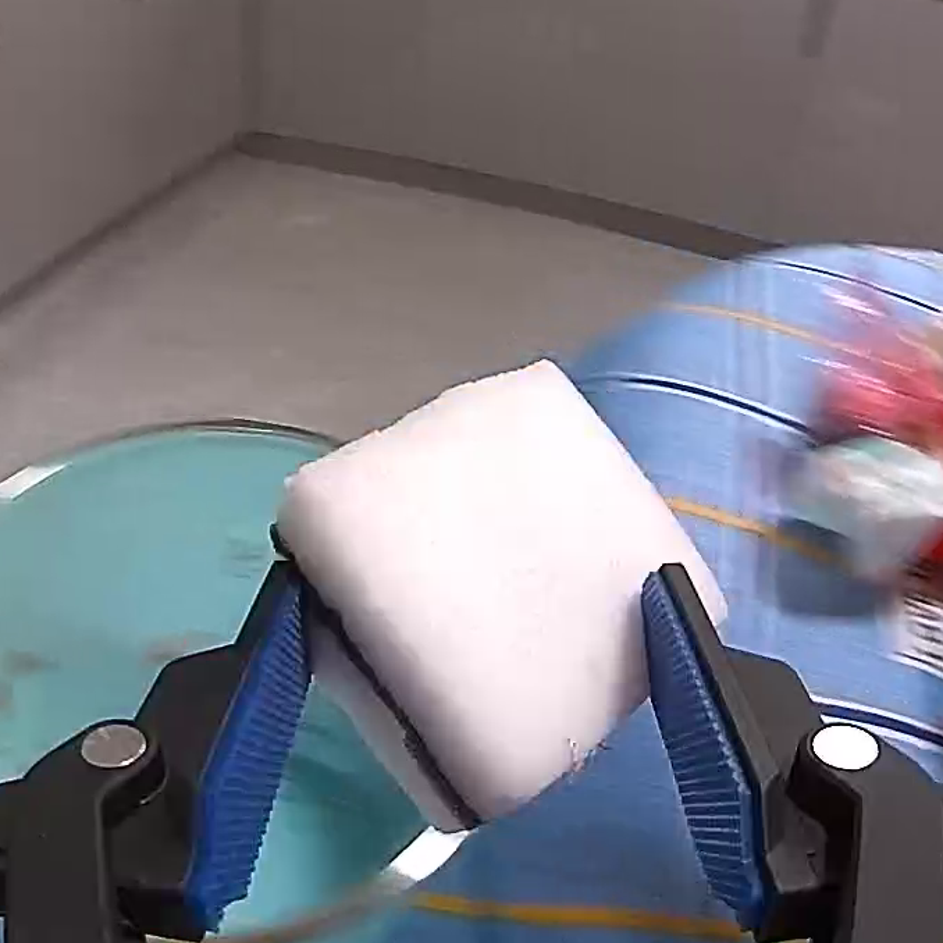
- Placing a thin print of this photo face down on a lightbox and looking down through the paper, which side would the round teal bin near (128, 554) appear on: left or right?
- right
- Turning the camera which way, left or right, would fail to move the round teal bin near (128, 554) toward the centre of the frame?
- right
